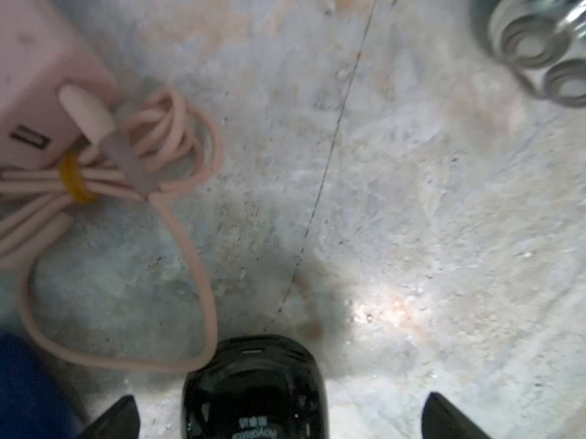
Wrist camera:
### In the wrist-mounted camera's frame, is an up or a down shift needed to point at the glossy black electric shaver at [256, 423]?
Down

